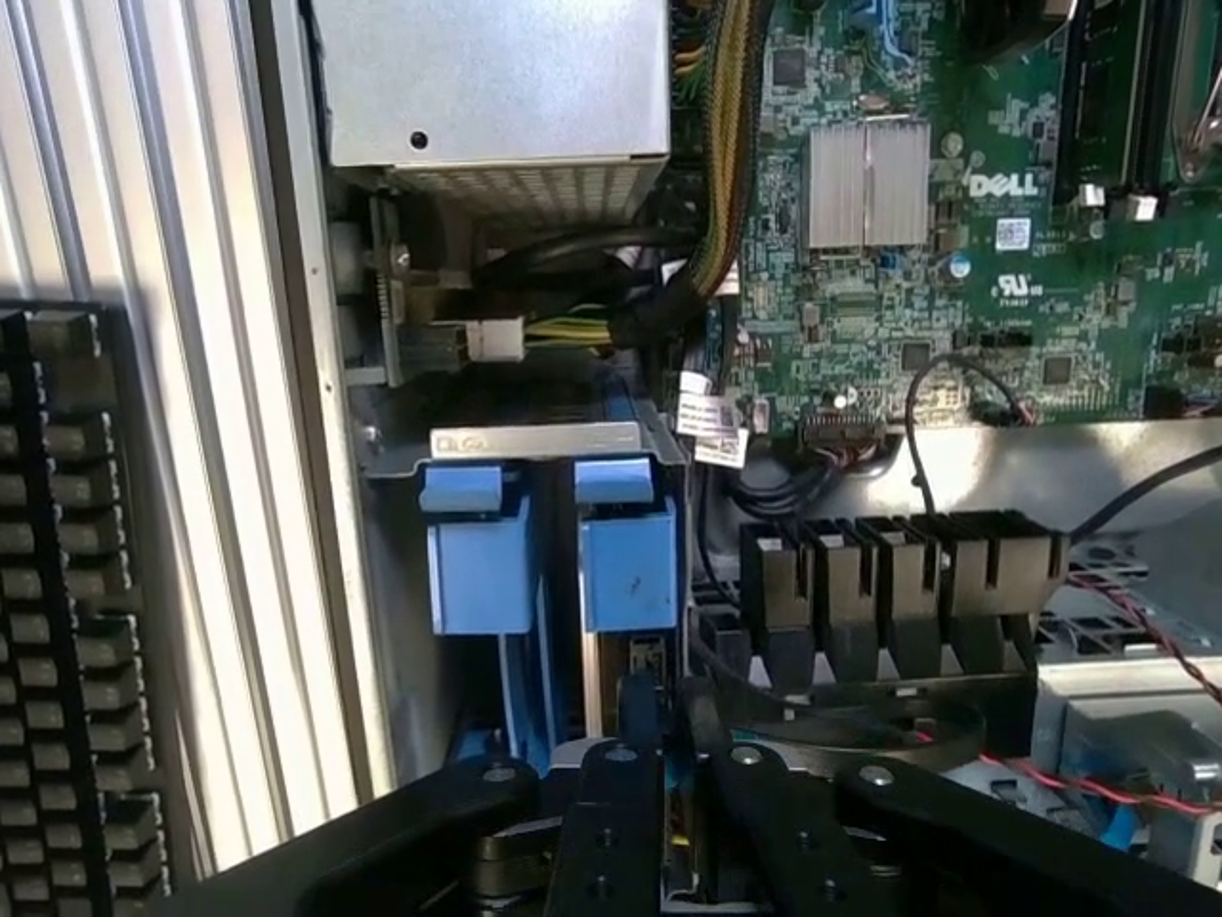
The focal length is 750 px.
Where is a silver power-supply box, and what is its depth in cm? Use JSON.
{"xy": [520, 109], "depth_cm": 13.6}
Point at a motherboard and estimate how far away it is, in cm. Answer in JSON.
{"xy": [995, 205], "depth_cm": 28.5}
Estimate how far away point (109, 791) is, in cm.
32.3
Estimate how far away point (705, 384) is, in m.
0.241
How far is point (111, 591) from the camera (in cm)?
30.0
